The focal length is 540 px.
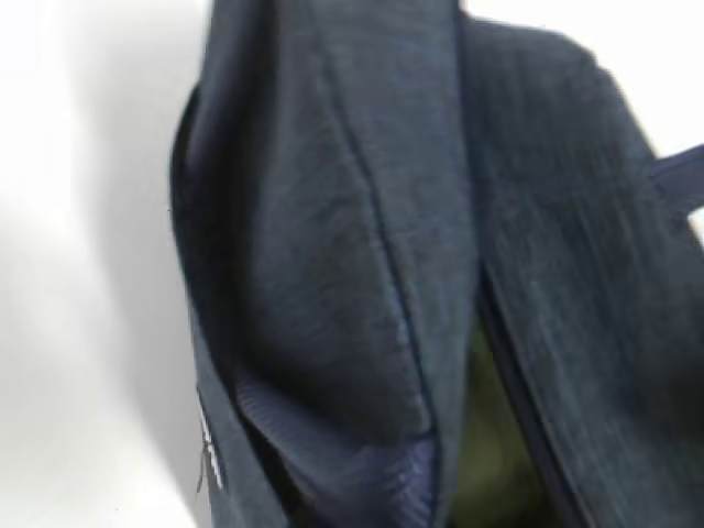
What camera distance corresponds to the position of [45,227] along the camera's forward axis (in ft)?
0.89

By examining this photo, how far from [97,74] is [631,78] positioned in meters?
0.40

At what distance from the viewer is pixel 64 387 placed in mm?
254

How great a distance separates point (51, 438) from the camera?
0.811ft

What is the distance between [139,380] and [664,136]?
0.43 metres

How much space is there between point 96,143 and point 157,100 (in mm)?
42

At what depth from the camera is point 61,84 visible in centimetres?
29.2

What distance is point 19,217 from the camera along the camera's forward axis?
0.876 ft

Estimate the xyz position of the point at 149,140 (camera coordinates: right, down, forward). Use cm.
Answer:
(-11.1, -5.8, 29.9)

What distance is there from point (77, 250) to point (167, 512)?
13.3 centimetres

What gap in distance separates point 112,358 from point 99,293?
33mm

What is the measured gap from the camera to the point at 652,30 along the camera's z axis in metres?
0.47

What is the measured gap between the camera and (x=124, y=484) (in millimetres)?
252

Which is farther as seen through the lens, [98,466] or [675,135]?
[675,135]

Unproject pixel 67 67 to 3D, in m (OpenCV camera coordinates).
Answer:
(-0.154, -0.097, 0.296)

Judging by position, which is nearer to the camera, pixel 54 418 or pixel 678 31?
pixel 54 418

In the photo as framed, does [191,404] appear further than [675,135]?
No

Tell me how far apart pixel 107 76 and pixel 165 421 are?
188 mm

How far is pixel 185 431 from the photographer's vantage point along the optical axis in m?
0.27

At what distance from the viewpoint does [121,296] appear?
0.27 m

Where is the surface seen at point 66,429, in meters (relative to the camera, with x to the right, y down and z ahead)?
(-0.131, 0.084, 0.250)
